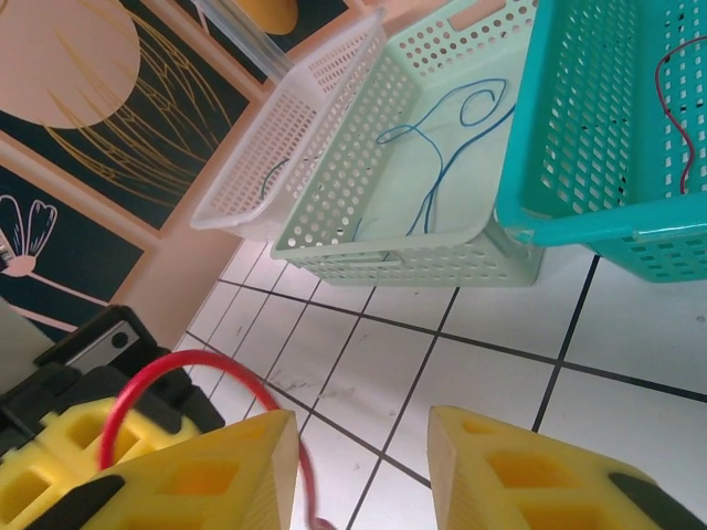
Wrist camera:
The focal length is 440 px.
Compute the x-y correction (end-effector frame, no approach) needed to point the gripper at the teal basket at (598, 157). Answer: Right 149 mm and up 15 mm
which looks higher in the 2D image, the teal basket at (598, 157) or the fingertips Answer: The teal basket at (598, 157)
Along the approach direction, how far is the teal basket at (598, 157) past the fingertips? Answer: Approx. 203 mm
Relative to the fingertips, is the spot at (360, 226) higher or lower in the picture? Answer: Higher
